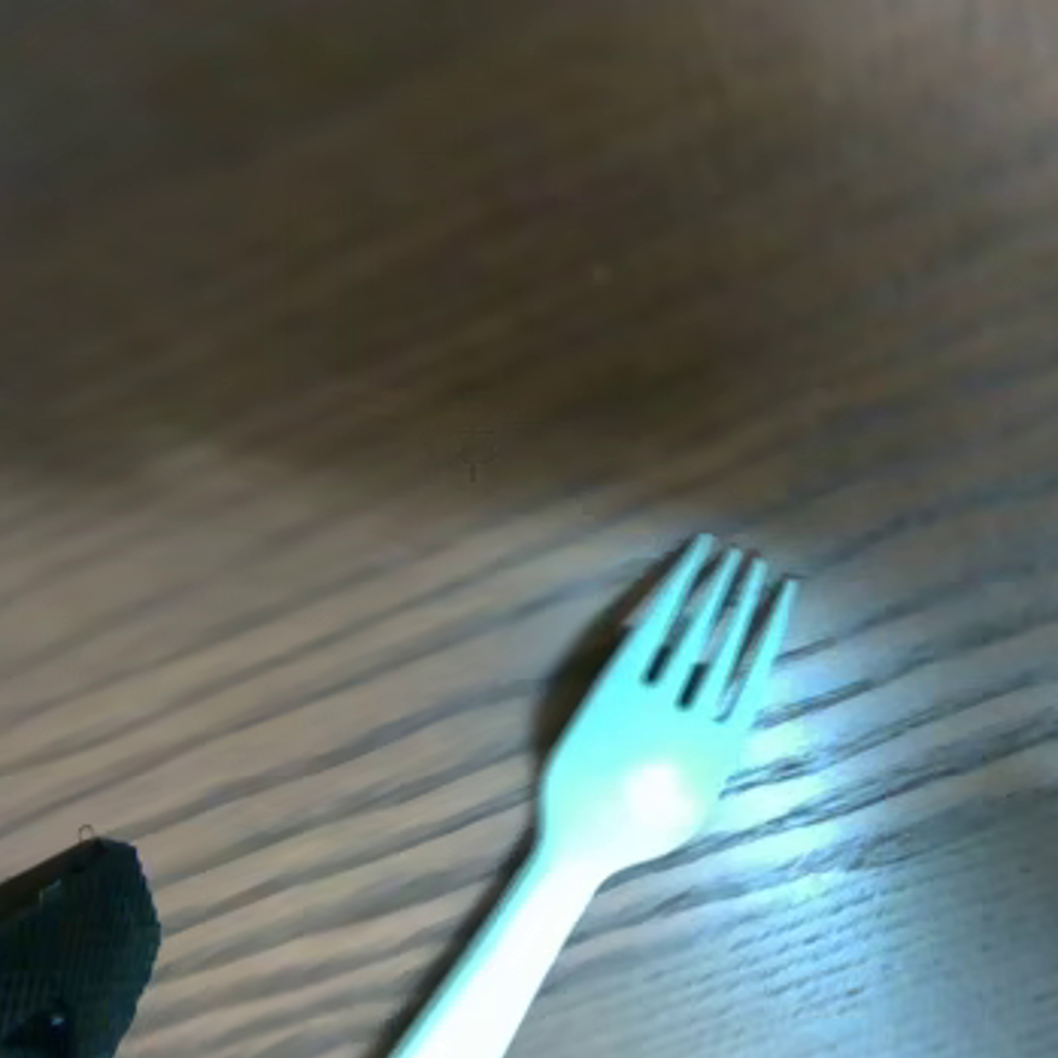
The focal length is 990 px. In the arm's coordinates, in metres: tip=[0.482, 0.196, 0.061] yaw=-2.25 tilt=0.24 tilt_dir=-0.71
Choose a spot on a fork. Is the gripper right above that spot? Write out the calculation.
Fork: pixel (650, 744)
Spot straight below the gripper: (592, 680)
Error right in the image ≈ 0.009 m
Error up in the image ≈ -0.011 m
Image right, in the arm's axes = (cos(yaw), sin(yaw)) = (cos(-2.25), sin(-2.25)) = (-0.628, -0.778)
Image up, in the arm's axes = (-sin(yaw), cos(yaw)) = (0.778, -0.628)
Move = error right × image right + error up × image up = 0.009 × (-0.628, -0.778) + (-0.011) × (0.778, -0.628) = (-0.014, 0.000) m
New position = tip + move = (0.482, 0.196) + (-0.014, 0.000) = (0.468, 0.196) m
Distance to move = √((-0.014)² + 0.000²) = 0.014 m
Lined up (within 0.02 m)? 0.014 < 0.02, so yes
